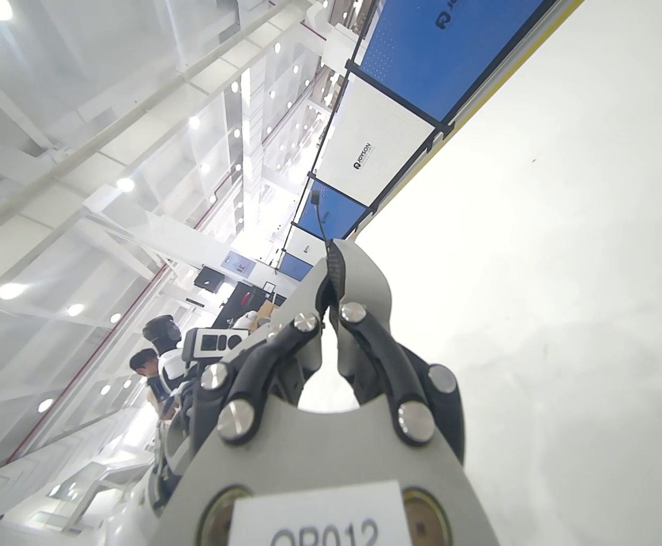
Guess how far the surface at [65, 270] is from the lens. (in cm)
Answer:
That's 519.4 cm.
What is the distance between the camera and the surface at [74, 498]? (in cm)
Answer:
About 551.6 cm from the camera.
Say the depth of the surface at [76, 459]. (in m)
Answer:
Its depth is about 6.277 m.
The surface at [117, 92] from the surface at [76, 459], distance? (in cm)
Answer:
They're about 972.2 cm apart.
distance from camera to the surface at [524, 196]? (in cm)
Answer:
21.8 cm, roughly.
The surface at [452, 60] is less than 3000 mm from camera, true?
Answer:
yes
